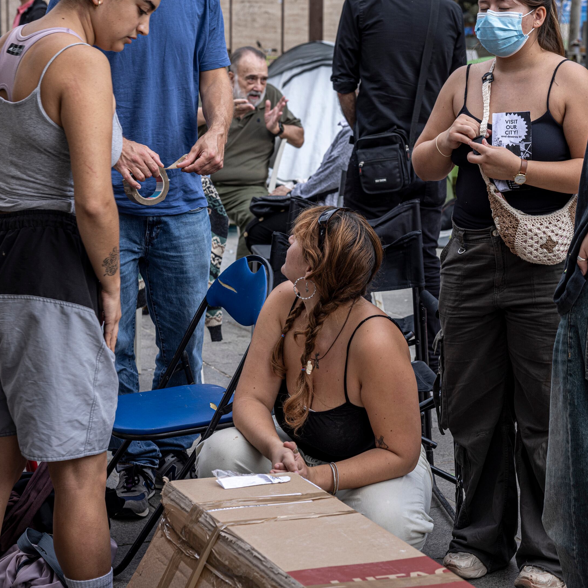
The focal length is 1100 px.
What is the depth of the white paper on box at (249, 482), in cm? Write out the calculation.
Endpoints: (218, 484), (289, 476)
Actual span ≈ 15.5 cm
Span in pixels = √((289 - 218)² + (484 - 476)²) = 71 px
Depth = focal length · actual span / span in pixels = 1100 · 15.5 / 71 = 240.1 cm
